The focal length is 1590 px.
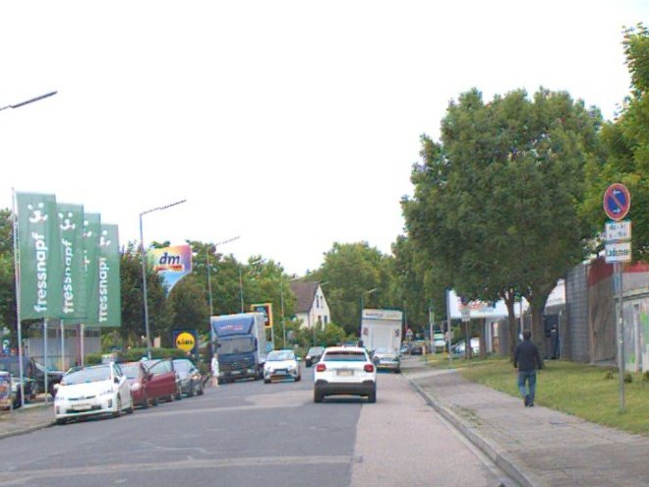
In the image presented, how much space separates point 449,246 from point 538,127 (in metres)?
5.42

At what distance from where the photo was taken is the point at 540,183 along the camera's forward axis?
188 ft

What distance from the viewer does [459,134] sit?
61474mm

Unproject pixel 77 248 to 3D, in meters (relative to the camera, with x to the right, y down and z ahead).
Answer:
(-8.74, 0.19, 56.91)

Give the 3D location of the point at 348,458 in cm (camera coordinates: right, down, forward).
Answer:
(33, 282, 2167)

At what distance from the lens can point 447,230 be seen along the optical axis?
58.8m

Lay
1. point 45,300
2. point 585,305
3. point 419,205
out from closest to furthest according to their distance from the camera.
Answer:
point 45,300, point 419,205, point 585,305

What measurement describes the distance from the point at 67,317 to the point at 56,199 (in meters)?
4.54

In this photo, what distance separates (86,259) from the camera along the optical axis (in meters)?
59.4

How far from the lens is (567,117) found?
199 feet

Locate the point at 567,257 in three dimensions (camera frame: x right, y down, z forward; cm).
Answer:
(918, 48, 5948)

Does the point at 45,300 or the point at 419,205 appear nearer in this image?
the point at 45,300

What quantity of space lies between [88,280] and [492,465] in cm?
4046

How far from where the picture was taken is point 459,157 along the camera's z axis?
5962 centimetres

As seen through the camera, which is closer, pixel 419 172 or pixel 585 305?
pixel 419 172

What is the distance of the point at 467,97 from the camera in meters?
61.9

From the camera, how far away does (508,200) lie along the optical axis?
2258 inches

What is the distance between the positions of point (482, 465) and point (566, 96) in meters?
41.4

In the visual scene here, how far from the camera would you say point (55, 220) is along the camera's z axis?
5339cm

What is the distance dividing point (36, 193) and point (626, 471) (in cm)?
3875

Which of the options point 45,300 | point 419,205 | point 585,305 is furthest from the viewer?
point 585,305

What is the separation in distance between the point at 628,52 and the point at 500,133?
100 ft
